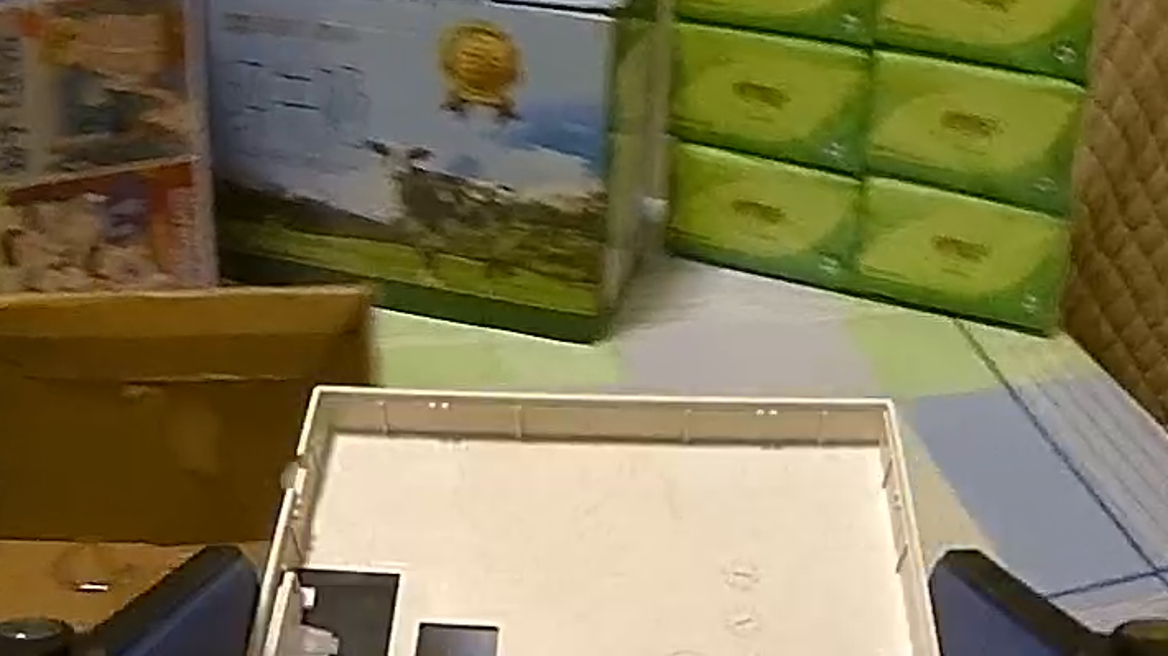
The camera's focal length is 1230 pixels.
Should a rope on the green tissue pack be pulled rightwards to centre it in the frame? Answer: no
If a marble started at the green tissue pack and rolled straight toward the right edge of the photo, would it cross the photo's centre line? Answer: no
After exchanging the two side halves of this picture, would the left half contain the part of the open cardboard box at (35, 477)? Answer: no
